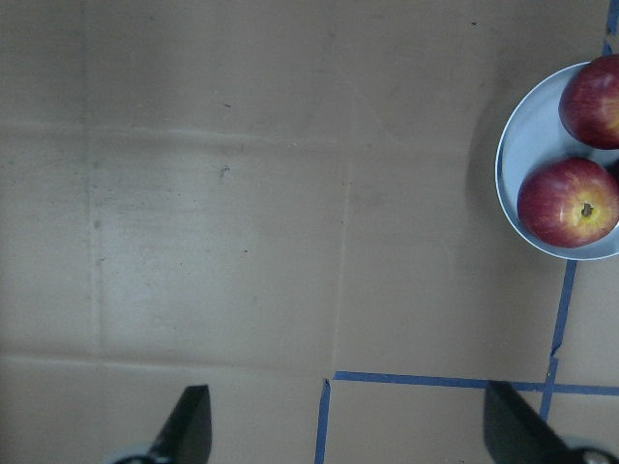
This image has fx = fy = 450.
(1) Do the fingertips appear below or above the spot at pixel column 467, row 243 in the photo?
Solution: below
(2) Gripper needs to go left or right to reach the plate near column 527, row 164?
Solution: right
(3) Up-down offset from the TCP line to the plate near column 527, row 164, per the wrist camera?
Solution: up 9.5 centimetres
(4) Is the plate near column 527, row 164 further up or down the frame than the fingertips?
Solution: up
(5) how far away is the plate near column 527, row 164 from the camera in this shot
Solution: about 43.0 centimetres
